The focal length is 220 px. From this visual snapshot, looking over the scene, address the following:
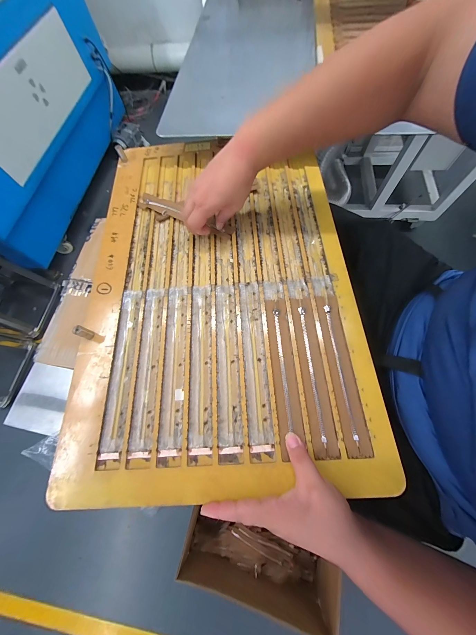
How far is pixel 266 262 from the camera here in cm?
39.6

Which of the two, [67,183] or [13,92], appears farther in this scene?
[67,183]

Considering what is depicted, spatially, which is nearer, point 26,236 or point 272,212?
point 272,212

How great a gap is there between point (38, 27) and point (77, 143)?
44.4cm

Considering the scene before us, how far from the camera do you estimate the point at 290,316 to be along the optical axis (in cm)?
35.2

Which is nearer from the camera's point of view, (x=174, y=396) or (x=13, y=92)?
(x=174, y=396)

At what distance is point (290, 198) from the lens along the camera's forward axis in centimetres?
44.5

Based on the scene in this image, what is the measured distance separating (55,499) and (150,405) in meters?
0.151

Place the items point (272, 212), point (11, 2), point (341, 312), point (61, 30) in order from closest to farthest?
1. point (341, 312)
2. point (272, 212)
3. point (11, 2)
4. point (61, 30)

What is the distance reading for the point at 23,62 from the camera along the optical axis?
1.017 metres

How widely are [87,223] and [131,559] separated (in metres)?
1.929

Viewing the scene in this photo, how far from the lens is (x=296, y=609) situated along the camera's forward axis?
0.584 meters

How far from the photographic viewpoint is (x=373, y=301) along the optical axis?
0.424 meters

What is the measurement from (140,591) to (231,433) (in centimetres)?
121.9

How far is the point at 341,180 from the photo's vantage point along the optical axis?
1063mm

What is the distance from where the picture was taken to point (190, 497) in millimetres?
272

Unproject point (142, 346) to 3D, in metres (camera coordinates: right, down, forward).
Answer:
(-0.154, 0.046, 0.352)

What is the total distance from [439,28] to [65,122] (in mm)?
1798

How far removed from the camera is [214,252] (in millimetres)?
408

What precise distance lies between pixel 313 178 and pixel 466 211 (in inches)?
50.84

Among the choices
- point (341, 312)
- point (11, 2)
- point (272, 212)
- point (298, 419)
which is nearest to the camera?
point (298, 419)

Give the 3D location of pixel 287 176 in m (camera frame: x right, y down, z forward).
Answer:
(0.106, -0.299, 0.466)

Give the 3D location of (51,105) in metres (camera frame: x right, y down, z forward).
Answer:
(-0.987, -1.122, 1.159)
